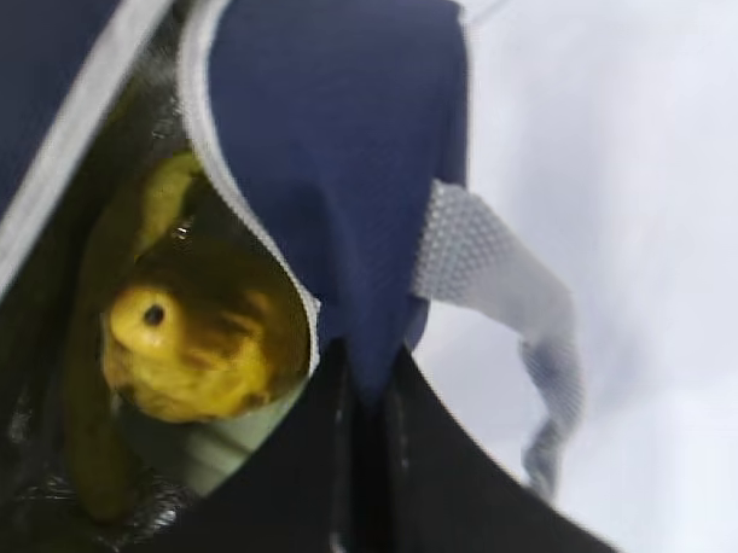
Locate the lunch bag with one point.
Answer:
(343,143)

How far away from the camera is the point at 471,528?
62 millimetres

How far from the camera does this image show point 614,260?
0.326 metres

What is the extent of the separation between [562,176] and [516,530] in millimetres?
293

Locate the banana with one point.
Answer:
[94,384]

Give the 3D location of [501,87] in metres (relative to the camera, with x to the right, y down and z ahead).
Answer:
(0.074, -0.106, 0.329)

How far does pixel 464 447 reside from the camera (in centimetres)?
8.1

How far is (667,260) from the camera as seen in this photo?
0.327m

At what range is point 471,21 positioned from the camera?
33.0 cm

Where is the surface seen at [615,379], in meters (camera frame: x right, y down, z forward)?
(0.132, 0.055, 0.323)

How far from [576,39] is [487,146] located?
8.0 centimetres

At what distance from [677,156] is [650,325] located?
9.5cm

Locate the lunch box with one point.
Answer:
[227, 448]

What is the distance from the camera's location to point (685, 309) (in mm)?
326

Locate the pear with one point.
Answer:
[186,348]

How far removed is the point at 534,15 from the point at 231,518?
335mm

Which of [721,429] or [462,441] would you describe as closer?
[462,441]

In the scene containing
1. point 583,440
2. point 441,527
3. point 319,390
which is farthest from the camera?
point 583,440

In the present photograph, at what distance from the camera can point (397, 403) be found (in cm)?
9.1

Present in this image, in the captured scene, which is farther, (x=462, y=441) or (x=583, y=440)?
(x=583, y=440)

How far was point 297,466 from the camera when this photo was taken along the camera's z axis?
7.6cm
